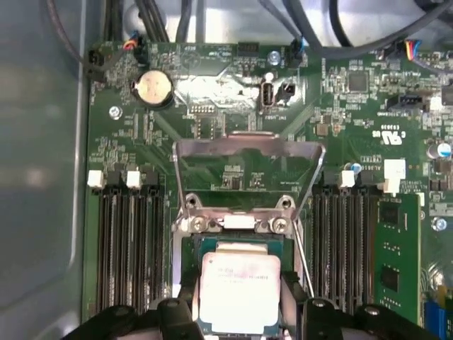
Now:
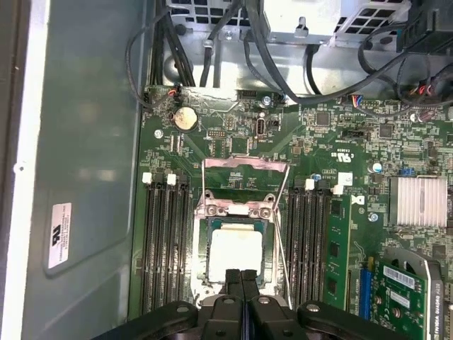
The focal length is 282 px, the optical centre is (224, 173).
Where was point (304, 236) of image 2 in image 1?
[339, 258]
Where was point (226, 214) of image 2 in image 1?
[221, 229]
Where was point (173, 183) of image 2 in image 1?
[137, 185]
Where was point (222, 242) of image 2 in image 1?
[219, 272]
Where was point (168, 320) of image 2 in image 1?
on the gripper
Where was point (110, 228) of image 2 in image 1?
[23, 266]
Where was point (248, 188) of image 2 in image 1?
[253, 189]
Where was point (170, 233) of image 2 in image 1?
[137, 260]
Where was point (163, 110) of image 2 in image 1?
[122, 78]
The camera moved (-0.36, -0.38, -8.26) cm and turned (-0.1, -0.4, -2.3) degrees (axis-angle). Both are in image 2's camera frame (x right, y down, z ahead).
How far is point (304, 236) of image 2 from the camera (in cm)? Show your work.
Same point in image 1: (339, 258)
Lens distortion: small
Corrected for the turn = (339, 258) rotated by (0.1, 0.4, 2.3) degrees = (338, 262)
Disparity in x = 338 - 304 = 34 px
Pixels from centre = 338 - 224 = 114 px
Depth = (focal length · move right - pixels from centre · move ahead) / disparity = (282 · (-0.36) - 114 · (-8.26)) / 34 = (-101.52 - (-941.64)) / 34 = 840.12 / 34 = 24.7 cm
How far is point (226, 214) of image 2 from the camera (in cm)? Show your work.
Same point in image 1: (221, 229)
Lens distortion: small
Corrected for the turn = (221, 229) rotated by (0.1, 0.4, 2.3) degrees = (221, 228)
Disparity in y = 228 - 214 = 14 px
Pixels from centre = 228 - 173 = 55 px
Depth = (focal length · move down - pixels from centre · move ahead) / disparity = (282 · (-0.38) - 55 · (-8.26)) / 14 = (-107.16 - (-454.3)) / 14 = 347.14 / 14 = 24.8 cm
